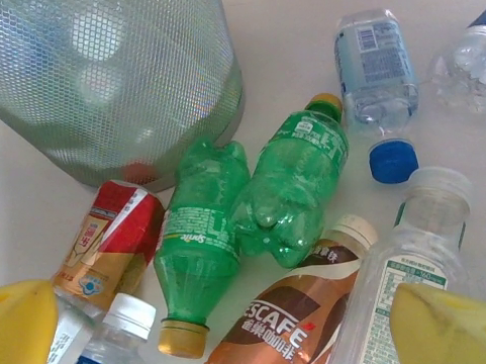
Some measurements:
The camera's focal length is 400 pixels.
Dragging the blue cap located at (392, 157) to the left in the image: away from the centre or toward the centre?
toward the centre
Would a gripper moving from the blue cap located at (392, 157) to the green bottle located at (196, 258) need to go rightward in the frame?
no
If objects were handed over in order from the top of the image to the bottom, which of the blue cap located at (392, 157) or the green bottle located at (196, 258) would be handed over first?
the blue cap
